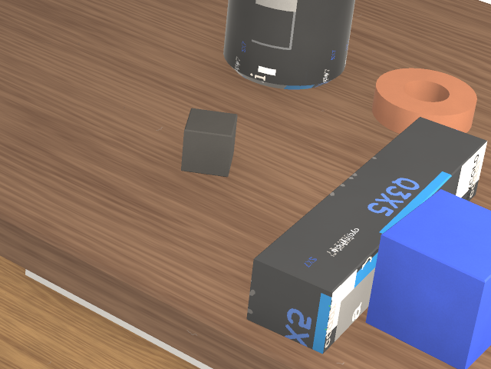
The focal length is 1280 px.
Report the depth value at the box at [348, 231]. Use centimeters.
68.1
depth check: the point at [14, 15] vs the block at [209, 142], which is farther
point at [14, 15]
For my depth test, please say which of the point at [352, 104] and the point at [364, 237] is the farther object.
point at [352, 104]
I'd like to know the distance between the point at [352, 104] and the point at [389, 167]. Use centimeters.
15.8
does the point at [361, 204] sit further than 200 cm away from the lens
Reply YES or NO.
NO
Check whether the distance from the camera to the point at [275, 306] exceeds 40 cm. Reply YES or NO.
YES
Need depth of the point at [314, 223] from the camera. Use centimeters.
68.5
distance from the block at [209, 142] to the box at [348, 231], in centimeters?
13.8
